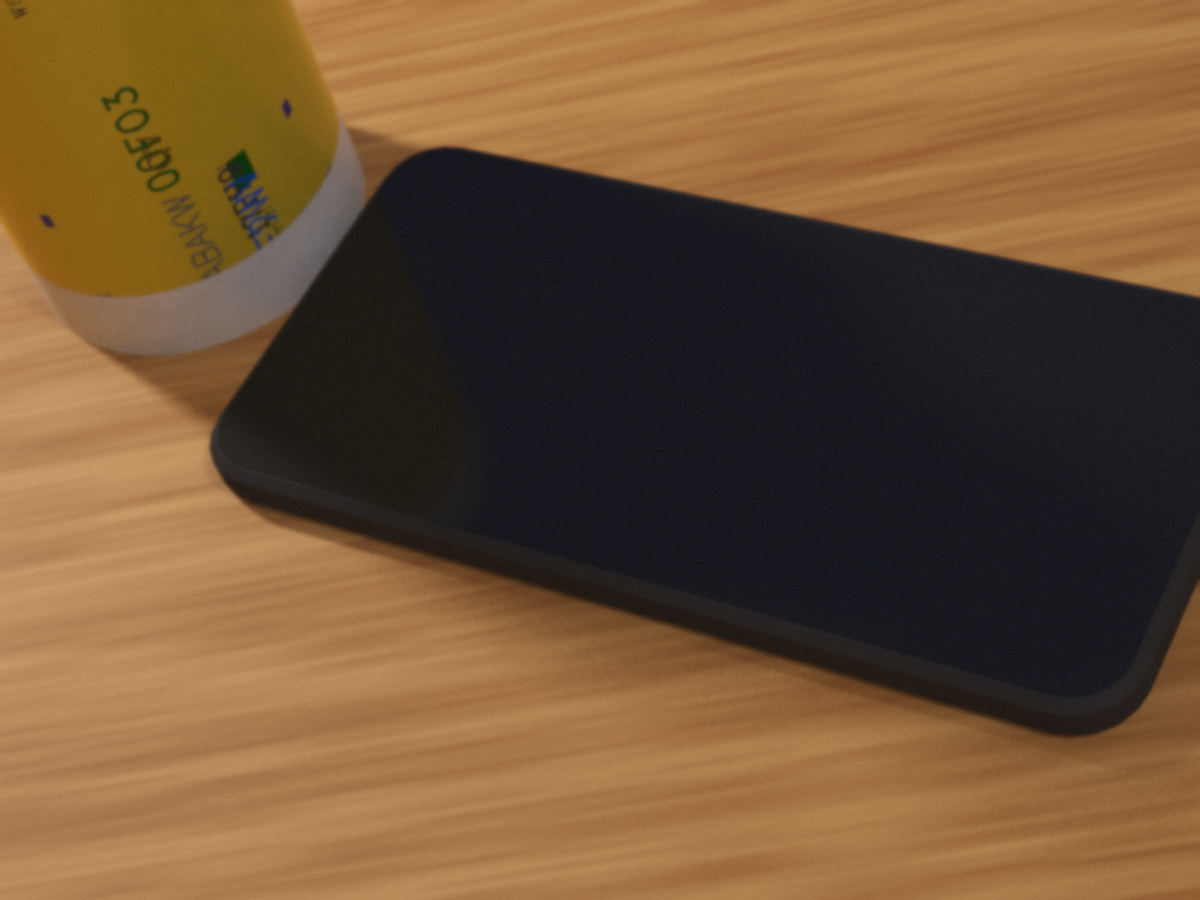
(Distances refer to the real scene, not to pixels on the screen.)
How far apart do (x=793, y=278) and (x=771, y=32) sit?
6.7cm

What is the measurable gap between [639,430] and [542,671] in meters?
0.041

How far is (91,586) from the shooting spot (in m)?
0.409

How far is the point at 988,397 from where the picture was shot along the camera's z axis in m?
0.380

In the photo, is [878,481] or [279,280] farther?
[279,280]

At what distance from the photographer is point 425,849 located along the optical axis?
363 mm

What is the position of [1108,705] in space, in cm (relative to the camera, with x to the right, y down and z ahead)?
(6.8, 3.4, 34.4)

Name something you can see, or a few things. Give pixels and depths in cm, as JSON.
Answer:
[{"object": "phone", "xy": [750, 429], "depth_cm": 38.6}]

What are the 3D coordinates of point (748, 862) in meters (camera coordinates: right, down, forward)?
(0.020, 0.056, 0.350)

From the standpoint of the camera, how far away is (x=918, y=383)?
0.384 metres

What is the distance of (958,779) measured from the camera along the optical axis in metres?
0.350

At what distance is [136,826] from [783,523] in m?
0.104

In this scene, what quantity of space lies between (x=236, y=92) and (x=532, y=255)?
0.177 feet

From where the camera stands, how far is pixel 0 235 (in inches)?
18.40

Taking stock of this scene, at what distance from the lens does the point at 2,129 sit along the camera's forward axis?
15.73 inches

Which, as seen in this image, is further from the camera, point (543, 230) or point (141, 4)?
point (543, 230)

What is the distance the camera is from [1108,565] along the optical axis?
35.6 centimetres

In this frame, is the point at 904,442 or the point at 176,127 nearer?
the point at 904,442
